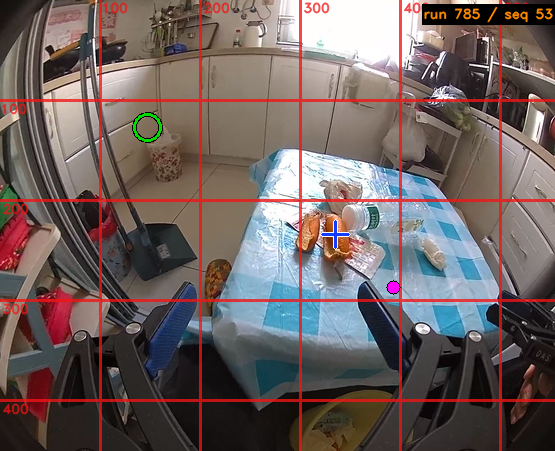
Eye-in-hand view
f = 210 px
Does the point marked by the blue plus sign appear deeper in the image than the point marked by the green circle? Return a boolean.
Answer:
false
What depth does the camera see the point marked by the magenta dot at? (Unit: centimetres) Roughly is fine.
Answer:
24
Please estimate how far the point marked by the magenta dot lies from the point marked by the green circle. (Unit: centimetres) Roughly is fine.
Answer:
146
